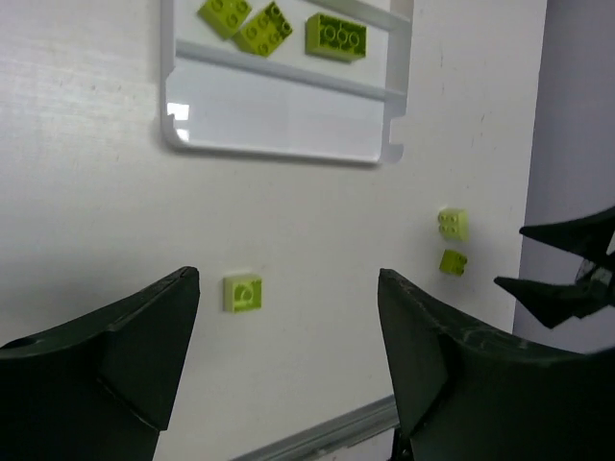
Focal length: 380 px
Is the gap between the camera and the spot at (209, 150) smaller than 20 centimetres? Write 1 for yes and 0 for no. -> 0
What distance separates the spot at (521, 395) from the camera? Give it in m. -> Its depth is about 0.053 metres.
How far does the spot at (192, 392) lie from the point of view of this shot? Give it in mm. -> Close to 365 millimetres.
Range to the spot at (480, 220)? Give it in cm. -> Roughly 60.7 centimetres from the viewpoint.
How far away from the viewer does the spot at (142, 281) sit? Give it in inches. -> I'd say 12.8 inches.
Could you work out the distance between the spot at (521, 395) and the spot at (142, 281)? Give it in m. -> 0.320 metres or so.
